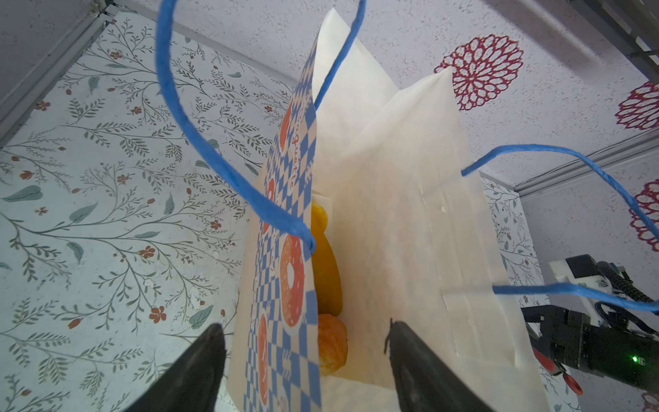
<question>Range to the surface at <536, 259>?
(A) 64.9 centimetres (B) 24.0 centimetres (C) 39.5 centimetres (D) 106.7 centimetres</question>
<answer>A</answer>
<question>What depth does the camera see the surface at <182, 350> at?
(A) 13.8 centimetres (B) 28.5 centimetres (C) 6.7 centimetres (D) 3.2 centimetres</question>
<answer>B</answer>
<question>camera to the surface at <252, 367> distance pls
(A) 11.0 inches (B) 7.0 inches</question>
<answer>B</answer>
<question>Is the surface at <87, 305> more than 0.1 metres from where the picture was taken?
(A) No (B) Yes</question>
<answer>B</answer>
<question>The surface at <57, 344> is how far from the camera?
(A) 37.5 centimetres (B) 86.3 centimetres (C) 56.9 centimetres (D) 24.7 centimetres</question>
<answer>D</answer>
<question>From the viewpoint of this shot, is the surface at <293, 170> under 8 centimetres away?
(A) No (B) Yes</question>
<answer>A</answer>
